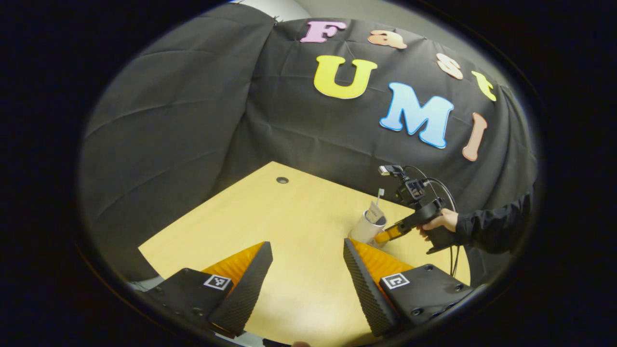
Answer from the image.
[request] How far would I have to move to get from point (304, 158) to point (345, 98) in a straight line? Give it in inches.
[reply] roughly 18.4 inches
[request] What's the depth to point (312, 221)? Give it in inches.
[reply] roughly 21.2 inches
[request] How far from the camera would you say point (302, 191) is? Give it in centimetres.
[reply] roughly 71.3 centimetres
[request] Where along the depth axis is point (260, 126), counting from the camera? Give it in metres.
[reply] roughly 0.924 metres
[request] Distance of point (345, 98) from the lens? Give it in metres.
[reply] roughly 0.696 metres
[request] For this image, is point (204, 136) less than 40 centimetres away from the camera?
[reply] no
